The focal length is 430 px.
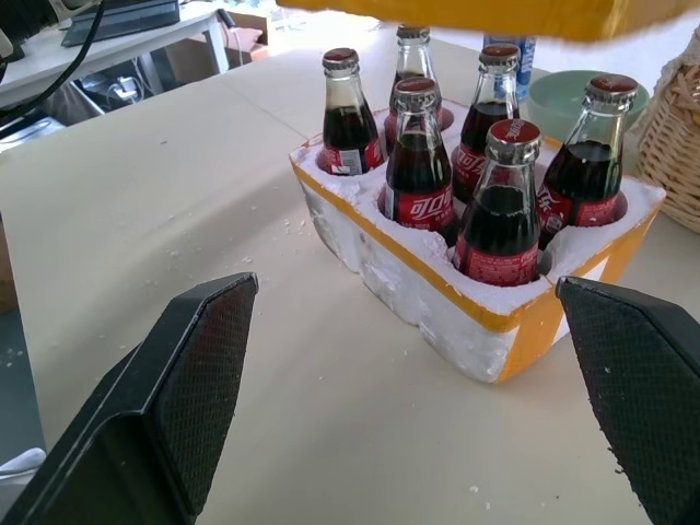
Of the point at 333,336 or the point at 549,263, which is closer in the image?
the point at 549,263

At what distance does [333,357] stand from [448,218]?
0.466ft

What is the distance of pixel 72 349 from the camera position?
1.285 feet

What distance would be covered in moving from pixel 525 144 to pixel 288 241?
0.931ft

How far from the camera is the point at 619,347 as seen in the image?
0.258 feet

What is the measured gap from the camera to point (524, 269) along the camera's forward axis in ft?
0.842

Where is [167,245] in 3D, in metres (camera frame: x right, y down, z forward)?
(-0.196, -0.019, 0.477)

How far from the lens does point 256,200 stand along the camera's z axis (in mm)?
515

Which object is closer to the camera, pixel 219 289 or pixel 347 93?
pixel 219 289

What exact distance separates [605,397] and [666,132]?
1.388 feet

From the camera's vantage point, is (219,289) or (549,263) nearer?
(219,289)

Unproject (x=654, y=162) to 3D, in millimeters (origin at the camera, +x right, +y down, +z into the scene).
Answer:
(299, -97, 413)

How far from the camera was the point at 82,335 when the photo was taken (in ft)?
1.317

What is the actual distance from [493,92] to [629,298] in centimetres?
27.1

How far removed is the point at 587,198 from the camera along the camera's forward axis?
10.89 inches

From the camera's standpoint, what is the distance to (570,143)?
0.273 m

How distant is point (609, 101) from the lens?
245mm
